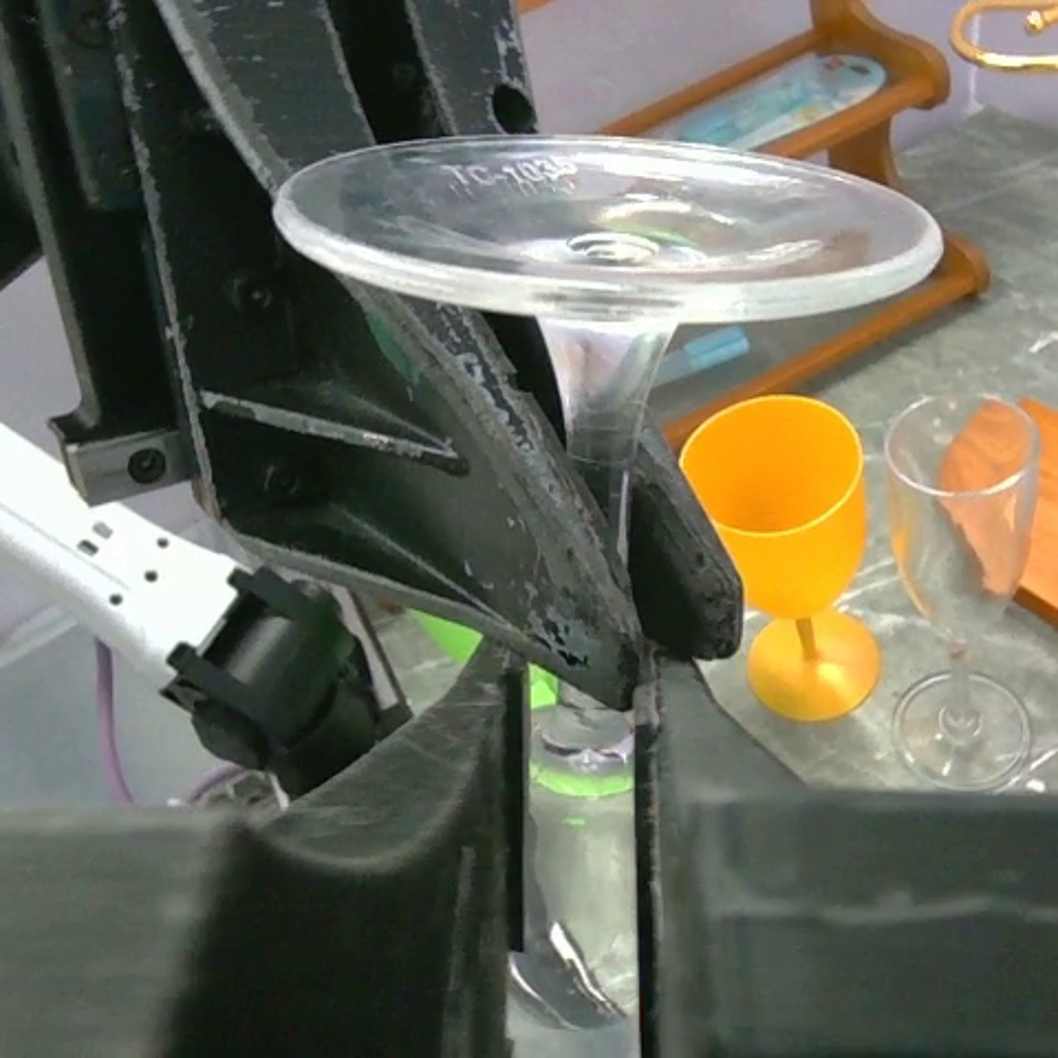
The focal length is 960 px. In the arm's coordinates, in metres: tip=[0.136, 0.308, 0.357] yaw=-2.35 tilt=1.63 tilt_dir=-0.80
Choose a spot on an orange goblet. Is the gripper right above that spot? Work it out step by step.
Orange goblet: pixel (772, 497)
Going straight down, the gripper lands at: (597, 644)
Error right in the picture ≈ 0.019 m
Error up in the picture ≈ 0.247 m
Picture right, in the arm's axes = (cos(yaw), sin(yaw)) = (cos(-2.35), sin(-2.35)) = (-0.703, -0.711)
Picture up, in the arm's axes = (-sin(yaw), cos(yaw)) = (0.711, -0.703)
Move = error right * picture right + error up * picture up = 0.019 * (-0.703, -0.711) + 0.247 * (0.711, -0.703) = (0.162, -0.187) m
Target = tip + move = (0.136, 0.308) + (0.162, -0.187) = (0.298, 0.121) m
Distance to move = sqrt(0.162^2 + (-0.187)^2) = 0.247 m
Lined up (within 0.02 m)? 0.247 >= 0.02, so no
